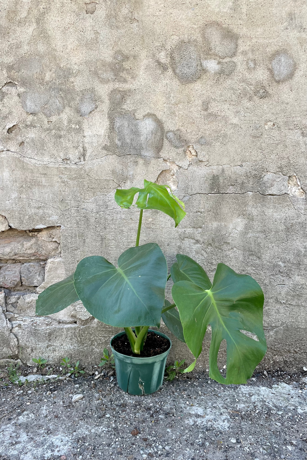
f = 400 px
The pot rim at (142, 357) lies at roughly 40.3 in from the camera.
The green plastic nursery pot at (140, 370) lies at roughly 40.4 in from the camera.
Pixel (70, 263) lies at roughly 45.7 in from the camera.
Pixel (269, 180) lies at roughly 44.4 in from the camera.
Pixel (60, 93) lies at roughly 43.6 in from the camera.
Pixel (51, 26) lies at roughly 42.8 in from the camera.
